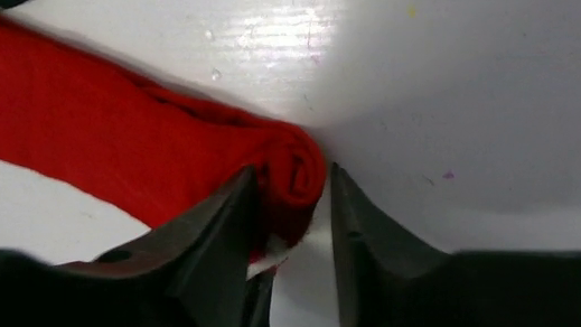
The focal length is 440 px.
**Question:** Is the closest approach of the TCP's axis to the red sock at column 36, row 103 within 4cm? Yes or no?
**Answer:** no

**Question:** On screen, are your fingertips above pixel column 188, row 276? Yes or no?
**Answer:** yes

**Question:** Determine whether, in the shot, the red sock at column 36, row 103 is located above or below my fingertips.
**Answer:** above

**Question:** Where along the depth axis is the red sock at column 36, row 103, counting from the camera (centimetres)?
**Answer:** 17.9cm

